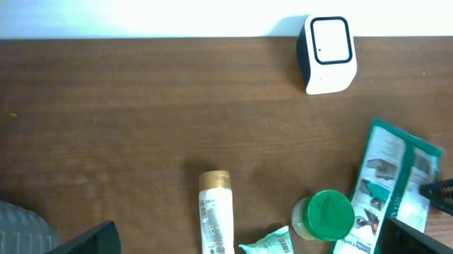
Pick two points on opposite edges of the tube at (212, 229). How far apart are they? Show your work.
Actual span ≈ 4.6 cm
Opposite edges: (201, 230), (233, 228)
Span in pixels = √((233 - 201)² + (230 - 228)²) = 32 px
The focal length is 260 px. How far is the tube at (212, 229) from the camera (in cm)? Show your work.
Depth = focal length · actual span / span in pixels = 260 · 4.6 / 32 = 37.4 cm
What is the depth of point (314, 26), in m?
0.46
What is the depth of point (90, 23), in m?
0.47
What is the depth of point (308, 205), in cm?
35.2
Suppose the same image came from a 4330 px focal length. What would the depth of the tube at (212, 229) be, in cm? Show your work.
Depth = focal length · actual span / span in pixels = 4330 · 4.6 / 32 = 622.4 cm
